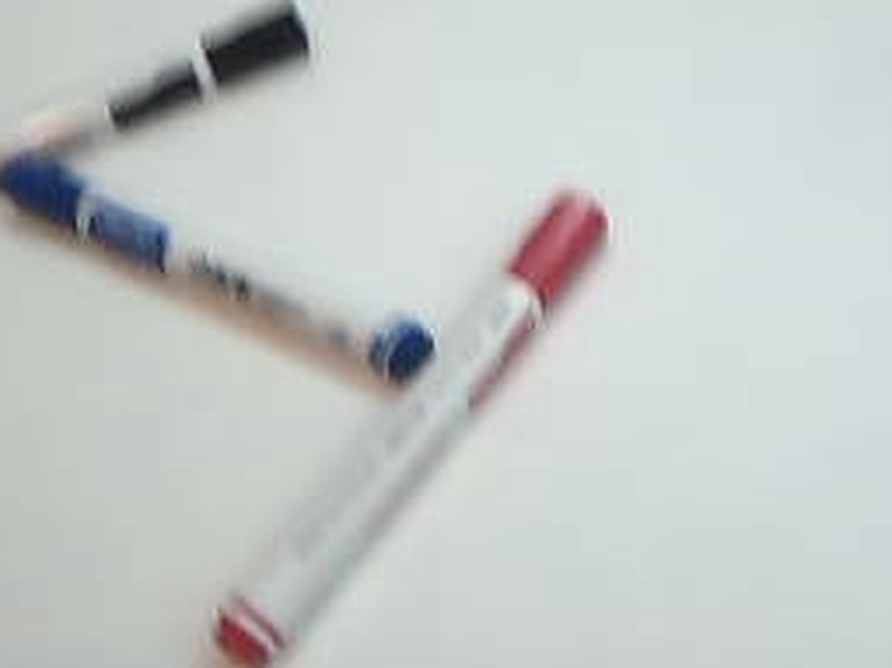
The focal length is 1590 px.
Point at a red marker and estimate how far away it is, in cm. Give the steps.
Pixel: (288, 589)
Opposite edges: (231, 658), (601, 206)
Span in the image = √((601 - 231)² + (658 - 206)²) = 584 px
Real span ≈ 14.5 cm
Depth = focal length × real span / span in the image = 1590 × 14.5 / 584 = 39.5 cm
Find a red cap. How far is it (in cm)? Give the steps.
Pixel: (568, 232)
Opposite edges: (529, 286), (594, 199)
Span in the image = √((594 - 529)² + (286 - 199)²) = 109 px
Real span ≈ 2.9 cm
Depth = focal length × real span / span in the image = 1590 × 2.9 / 109 = 42.3 cm
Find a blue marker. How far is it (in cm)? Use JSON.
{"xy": [47, 187], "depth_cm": 45.5}
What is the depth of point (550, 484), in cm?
37.9
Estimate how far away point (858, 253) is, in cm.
40.3
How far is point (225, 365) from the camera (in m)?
0.420
